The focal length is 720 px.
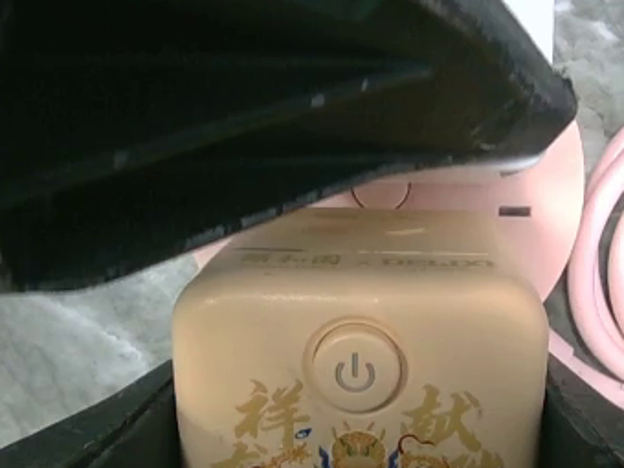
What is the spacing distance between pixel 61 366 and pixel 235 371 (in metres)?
0.13

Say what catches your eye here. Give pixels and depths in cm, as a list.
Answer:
- cube socket (356, 378): 10.3 cm

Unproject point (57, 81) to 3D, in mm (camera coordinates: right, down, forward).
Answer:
(-24, -14, 72)

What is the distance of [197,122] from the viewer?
0.07 meters

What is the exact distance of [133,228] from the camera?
89mm

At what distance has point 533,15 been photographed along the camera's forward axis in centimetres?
11.4

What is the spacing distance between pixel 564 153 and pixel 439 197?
0.03 m

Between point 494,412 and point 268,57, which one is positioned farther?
point 494,412

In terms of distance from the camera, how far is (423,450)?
105mm

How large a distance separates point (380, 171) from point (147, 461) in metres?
0.05

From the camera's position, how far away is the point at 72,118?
72 millimetres

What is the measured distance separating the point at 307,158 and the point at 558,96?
3.5 centimetres

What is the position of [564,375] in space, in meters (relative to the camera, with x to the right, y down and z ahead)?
(0.041, 0.023, 0.114)

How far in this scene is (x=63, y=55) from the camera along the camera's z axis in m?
0.07

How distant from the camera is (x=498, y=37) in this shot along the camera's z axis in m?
0.08

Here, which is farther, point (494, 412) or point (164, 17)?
point (494, 412)

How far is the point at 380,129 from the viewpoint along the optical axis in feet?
0.30
